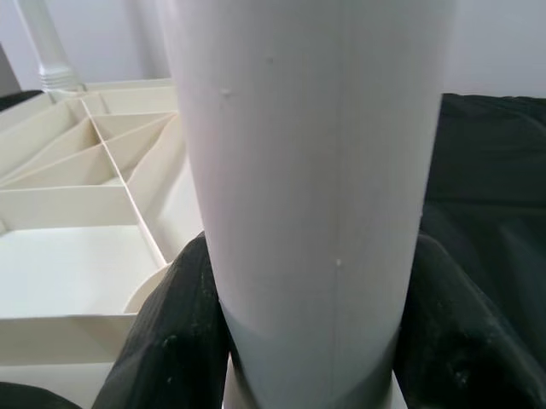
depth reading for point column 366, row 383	0.063 m
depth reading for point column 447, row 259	0.066 m
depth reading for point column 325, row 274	0.053 m
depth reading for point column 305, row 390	0.061 m
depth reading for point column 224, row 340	0.065 m
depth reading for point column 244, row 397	0.068 m
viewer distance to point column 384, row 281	0.056 m
